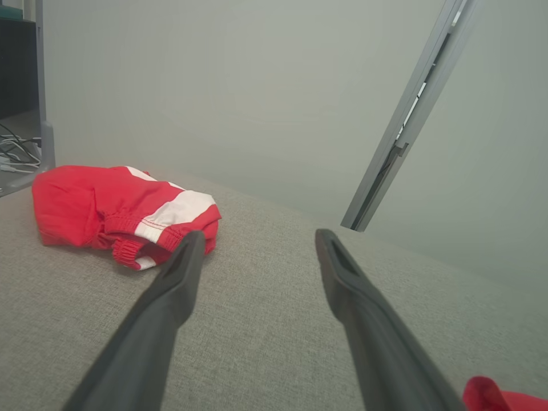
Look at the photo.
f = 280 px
Query: Let me check the distance from the surface at (149,241) to the surface at (244,77). (Unit: inches) Number only.
Result: 22.5
Query: Let me check the distance from the surface at (456,322) to the surface at (390,61). (Unit: inches) Number only.
Result: 21.6
Query: Let me check the distance from the surface at (374,313) to the surface at (176,35). (Unit: inches) Number only.
Result: 31.7
